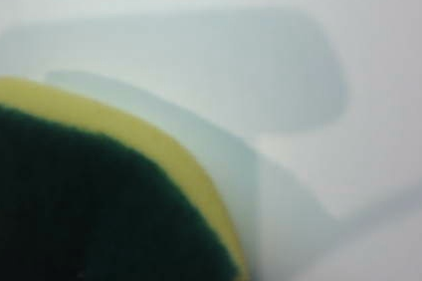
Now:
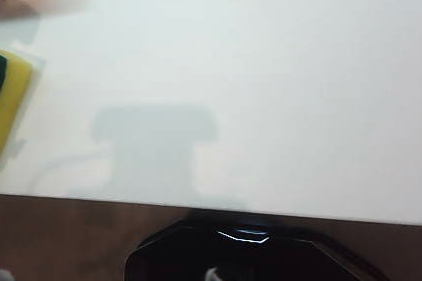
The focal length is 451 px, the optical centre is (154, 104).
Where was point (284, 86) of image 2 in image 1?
out of view
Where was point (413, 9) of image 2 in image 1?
out of view
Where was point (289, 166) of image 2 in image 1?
out of view
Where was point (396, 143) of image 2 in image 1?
out of view
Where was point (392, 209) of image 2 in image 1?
out of view
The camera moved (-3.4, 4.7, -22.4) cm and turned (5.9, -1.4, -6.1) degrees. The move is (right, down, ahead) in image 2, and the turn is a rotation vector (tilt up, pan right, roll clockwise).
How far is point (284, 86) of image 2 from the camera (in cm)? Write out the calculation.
Match in image 1: out of view, so can't triangulate
Depth ≈ 28.9 cm
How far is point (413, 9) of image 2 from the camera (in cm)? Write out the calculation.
Match in image 1: out of view, so can't triangulate
Depth ≈ 26.0 cm
